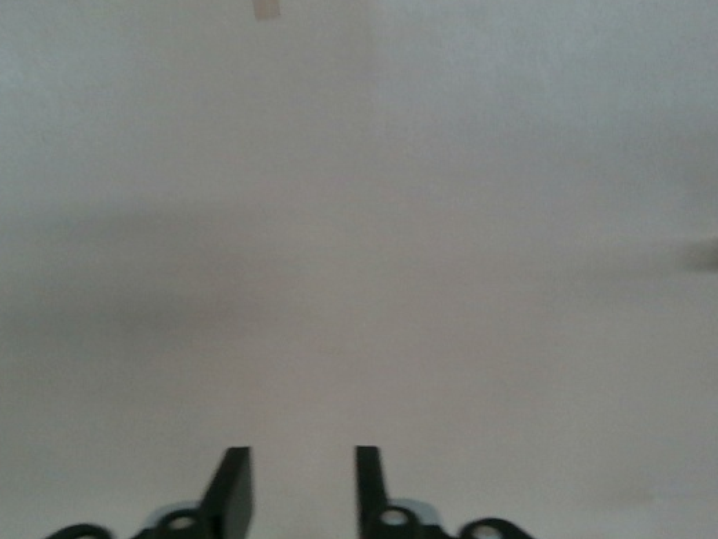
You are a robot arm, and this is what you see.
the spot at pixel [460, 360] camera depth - 59.8 centimetres
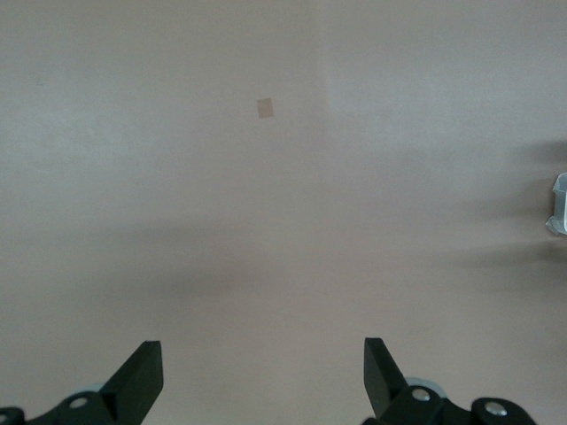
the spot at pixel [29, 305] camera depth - 61.2 centimetres
